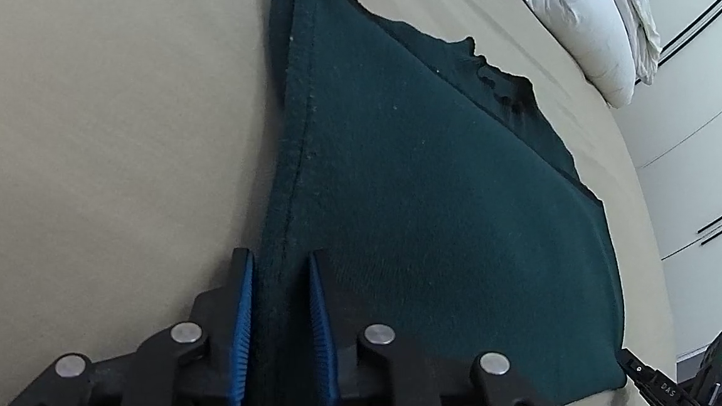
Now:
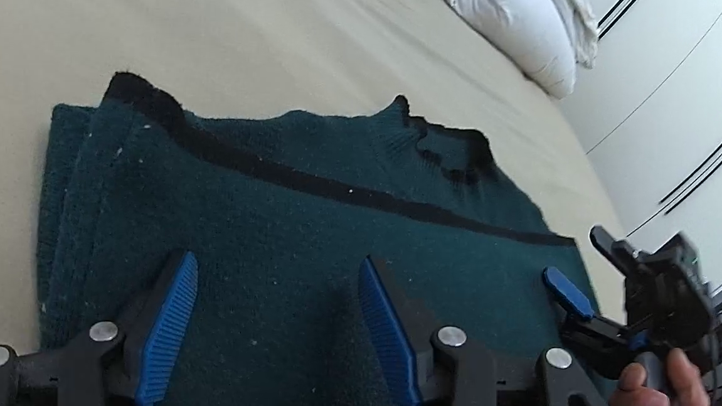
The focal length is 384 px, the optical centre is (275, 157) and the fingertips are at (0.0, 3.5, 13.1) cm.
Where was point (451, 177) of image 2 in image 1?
[501, 101]
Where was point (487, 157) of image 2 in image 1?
[531, 99]
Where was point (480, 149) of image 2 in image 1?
[525, 91]
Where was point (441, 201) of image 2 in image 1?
[492, 110]
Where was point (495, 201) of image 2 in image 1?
[534, 134]
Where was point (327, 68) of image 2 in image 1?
[421, 10]
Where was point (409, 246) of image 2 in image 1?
[467, 119]
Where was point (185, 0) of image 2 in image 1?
out of view
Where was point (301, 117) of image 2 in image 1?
[405, 26]
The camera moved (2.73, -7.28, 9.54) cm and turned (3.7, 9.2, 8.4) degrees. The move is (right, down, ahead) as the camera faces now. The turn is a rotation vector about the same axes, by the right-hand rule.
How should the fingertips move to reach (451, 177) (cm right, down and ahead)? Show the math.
Same point in image 1: (501, 101)
Lens distortion: too large to triangulate
Estimated depth: about 24.8 cm
Right of the camera: about 12.2 cm
Down from the camera: about 1.4 cm
Offset = (right, down, depth) - fingertips = (12.2, 1.4, 24.8) - (0.0, 3.5, 13.1) = (12.2, -2.1, 11.7) cm
Is that point where the fingertips would close? no
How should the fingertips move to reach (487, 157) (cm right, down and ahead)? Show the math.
Same point in image 1: (531, 99)
Lens distortion: too large to triangulate
Estimated depth: about 27.7 cm
Right of the camera: about 17.1 cm
Down from the camera: about 0.0 cm
Offset = (right, down, depth) - fingertips = (17.1, 0.0, 27.7) - (0.0, 3.5, 13.1) = (17.1, -3.5, 14.6) cm
Is that point where the fingertips would close? no
